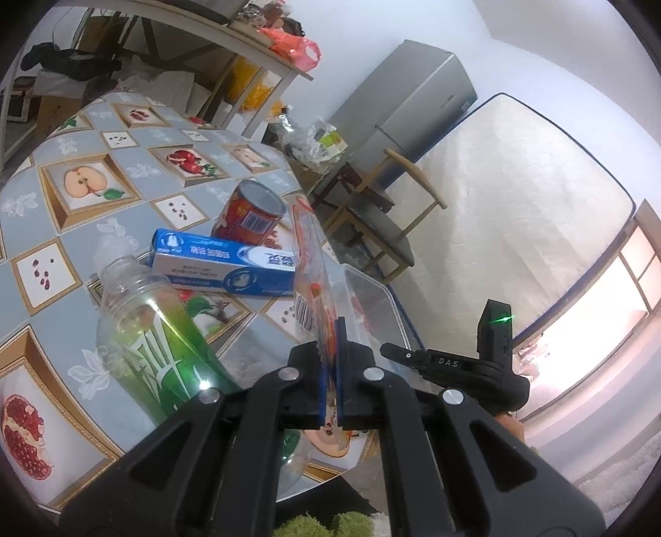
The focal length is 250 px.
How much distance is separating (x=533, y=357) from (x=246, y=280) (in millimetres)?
5257

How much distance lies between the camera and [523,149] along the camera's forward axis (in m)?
1.298

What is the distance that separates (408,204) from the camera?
181.3 centimetres

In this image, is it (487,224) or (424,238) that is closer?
(487,224)

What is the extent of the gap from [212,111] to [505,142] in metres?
2.008

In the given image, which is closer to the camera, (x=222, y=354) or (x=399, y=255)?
(x=222, y=354)

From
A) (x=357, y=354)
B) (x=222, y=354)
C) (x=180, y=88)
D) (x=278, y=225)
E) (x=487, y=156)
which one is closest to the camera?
(x=357, y=354)

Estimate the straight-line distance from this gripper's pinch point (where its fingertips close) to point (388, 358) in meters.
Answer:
0.193

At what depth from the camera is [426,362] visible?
234 mm

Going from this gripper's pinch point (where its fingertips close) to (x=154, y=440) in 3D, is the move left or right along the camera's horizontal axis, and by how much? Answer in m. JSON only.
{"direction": "left", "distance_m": 0.046}

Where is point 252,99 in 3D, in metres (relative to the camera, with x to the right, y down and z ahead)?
(-0.512, -1.055, 1.333)

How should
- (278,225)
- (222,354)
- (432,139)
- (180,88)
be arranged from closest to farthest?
(222,354), (278,225), (180,88), (432,139)

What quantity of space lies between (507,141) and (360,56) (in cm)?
138.6

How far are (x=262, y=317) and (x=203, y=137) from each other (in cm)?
46.2

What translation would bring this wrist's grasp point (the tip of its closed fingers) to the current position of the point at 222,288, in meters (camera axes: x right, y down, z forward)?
(-0.119, -0.007, 0.126)

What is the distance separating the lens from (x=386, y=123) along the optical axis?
161.3 cm

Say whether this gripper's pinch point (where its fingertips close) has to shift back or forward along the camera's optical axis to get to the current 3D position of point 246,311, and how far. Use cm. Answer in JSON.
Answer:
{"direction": "forward", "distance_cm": 13.9}

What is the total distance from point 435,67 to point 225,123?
1496 mm

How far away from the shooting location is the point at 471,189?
151.1cm

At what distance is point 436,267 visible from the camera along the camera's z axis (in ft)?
5.139

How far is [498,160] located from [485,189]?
272 millimetres

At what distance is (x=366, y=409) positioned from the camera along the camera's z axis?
0.221ft

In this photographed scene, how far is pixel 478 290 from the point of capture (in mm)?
1363

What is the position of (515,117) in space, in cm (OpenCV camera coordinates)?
(142.5, -113.6, 134.2)

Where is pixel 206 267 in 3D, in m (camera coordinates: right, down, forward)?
(-0.121, 0.005, 0.224)

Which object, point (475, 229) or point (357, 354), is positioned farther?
point (475, 229)

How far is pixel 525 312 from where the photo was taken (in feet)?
3.776
